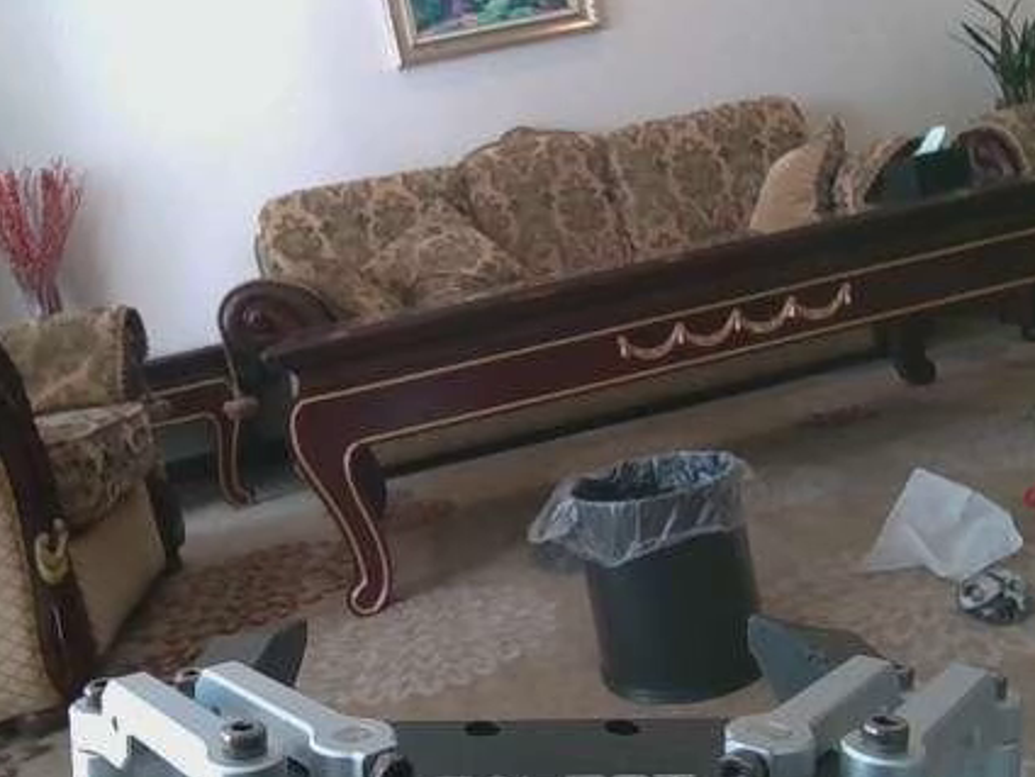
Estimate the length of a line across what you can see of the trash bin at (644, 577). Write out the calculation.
Actual size ~ 33.1 cm
Endpoints: (632, 461), (657, 701)
Size in the image = sqrt((657 - 632)**2 + (701 - 461)**2) = 241 px
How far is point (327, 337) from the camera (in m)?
1.618
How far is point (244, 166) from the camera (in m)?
3.622
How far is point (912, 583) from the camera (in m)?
1.367
